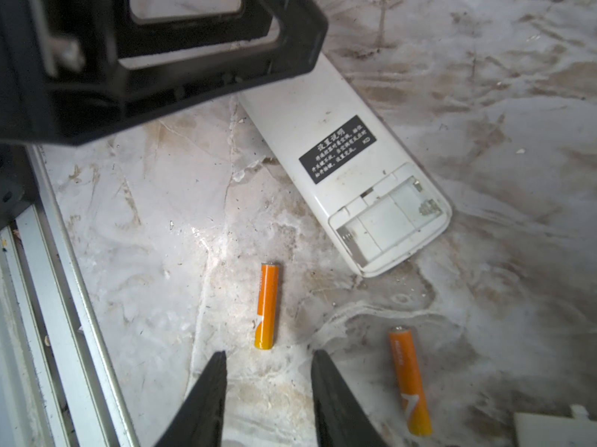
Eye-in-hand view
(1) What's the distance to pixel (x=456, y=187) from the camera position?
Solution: It's about 14.3 centimetres away.
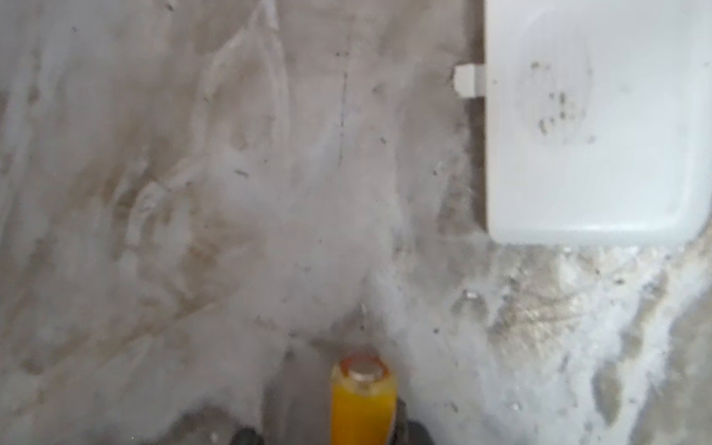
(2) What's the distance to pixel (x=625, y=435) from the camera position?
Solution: It's about 10.3 centimetres away.
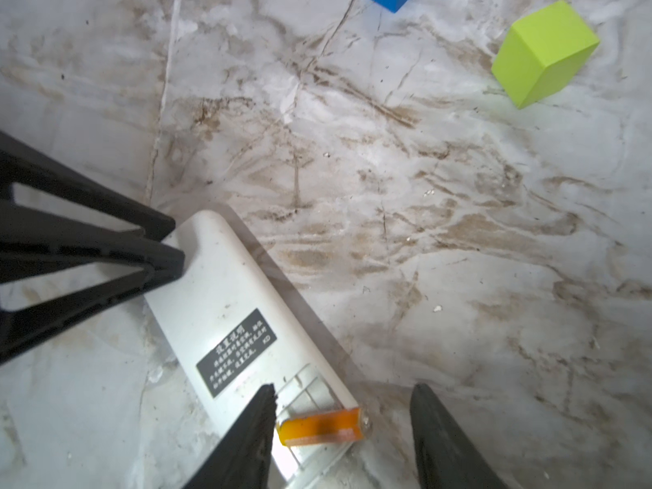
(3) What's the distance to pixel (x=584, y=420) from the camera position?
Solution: It's about 11.4 centimetres away.
